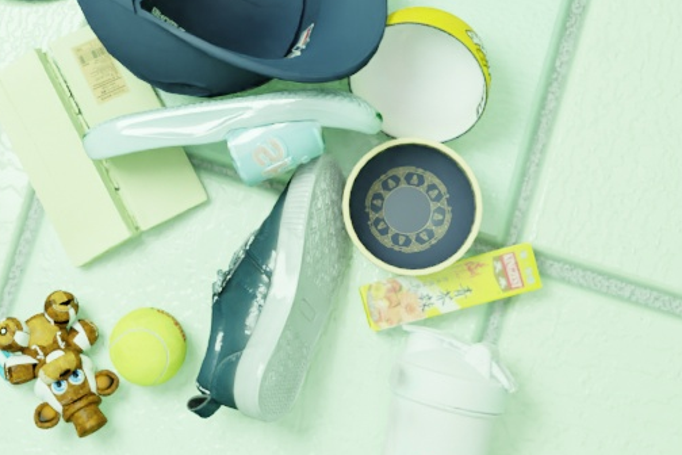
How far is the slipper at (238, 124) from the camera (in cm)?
101.4
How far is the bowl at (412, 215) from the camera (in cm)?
103.4
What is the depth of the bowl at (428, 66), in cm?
103.5
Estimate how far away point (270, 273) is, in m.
0.983
